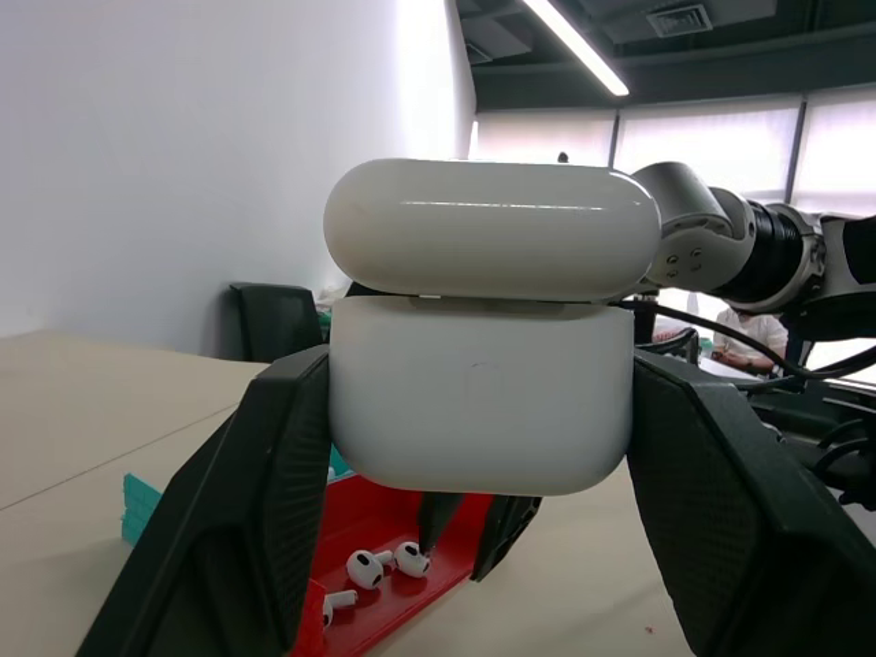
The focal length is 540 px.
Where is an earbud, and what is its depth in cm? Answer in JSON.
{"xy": [363, 564], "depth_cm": 28.2}
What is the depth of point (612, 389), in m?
0.084
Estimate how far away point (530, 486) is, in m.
0.085
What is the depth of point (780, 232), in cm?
31.8
